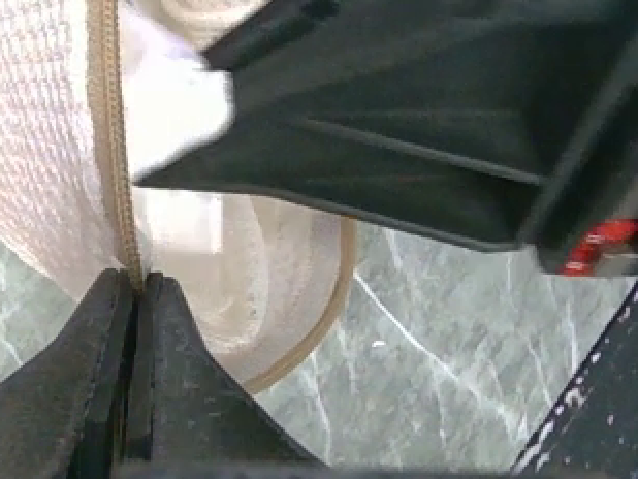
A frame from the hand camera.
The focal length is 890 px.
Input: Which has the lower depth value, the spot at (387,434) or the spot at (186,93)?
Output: the spot at (186,93)
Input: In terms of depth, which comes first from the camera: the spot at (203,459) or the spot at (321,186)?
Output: the spot at (203,459)
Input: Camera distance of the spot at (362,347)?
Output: about 0.347 meters
